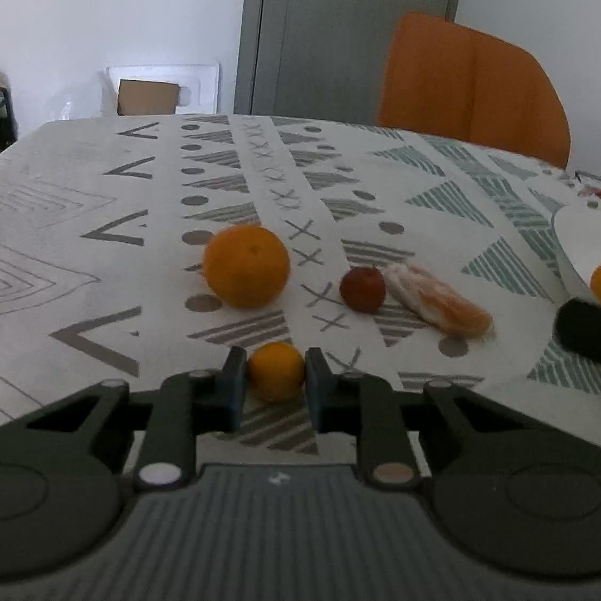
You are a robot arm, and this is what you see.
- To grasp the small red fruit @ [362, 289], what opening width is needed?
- About 2.5 centimetres.
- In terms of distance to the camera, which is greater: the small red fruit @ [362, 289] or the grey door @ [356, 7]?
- The grey door, it's more distant.
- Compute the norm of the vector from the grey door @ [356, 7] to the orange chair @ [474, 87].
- Around 93.3 centimetres, point to point.
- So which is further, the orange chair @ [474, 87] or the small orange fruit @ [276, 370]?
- That would be the orange chair.
